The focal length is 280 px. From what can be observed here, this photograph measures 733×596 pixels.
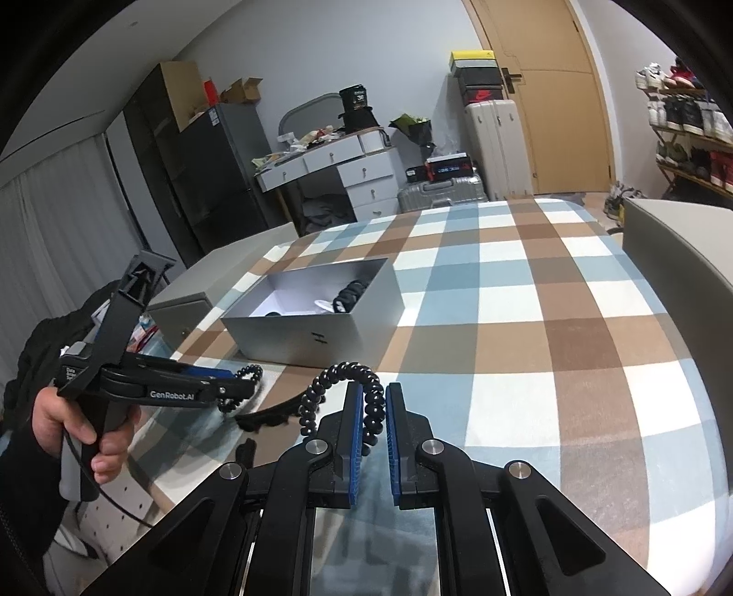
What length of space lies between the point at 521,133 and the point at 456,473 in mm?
1739

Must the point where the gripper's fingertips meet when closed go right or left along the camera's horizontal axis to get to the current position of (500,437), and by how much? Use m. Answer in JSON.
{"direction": "right", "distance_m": 0.080}

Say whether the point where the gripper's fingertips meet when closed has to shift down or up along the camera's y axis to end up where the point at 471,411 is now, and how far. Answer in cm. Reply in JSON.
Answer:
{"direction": "down", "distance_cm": 2.9}

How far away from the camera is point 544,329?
21.7cm

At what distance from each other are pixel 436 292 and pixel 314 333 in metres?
0.151

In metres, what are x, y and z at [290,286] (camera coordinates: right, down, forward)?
(-0.108, -0.039, 0.351)

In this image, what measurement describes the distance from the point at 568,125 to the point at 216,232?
3011mm

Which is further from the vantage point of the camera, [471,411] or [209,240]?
[209,240]

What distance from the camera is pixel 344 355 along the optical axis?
0.796ft

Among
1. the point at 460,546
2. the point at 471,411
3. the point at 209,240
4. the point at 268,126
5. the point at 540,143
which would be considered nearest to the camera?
the point at 460,546

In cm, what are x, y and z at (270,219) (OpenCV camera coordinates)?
(-80.0, -75.0, 198.0)

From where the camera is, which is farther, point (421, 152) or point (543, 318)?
point (421, 152)

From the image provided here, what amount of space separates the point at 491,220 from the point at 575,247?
7.00 inches

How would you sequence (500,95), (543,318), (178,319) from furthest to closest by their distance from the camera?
(500,95) > (178,319) > (543,318)

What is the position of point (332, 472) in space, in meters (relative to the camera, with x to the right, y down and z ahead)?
(-0.012, 0.043, 0.070)

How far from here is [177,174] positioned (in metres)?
1.830

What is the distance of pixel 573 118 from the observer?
1304 mm

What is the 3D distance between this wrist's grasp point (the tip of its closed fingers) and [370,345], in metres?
0.106

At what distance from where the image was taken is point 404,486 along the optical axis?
0.212 ft

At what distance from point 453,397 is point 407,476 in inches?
5.46

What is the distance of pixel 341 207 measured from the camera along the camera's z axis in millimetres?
1982

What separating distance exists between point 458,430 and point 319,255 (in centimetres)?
46.3

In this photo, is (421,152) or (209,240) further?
(209,240)

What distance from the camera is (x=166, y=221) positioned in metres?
2.172

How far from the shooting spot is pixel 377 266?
285mm

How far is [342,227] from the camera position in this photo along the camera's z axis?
0.683 m

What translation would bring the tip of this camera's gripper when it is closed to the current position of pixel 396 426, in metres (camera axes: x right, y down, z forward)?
(0.006, -0.001, -0.041)
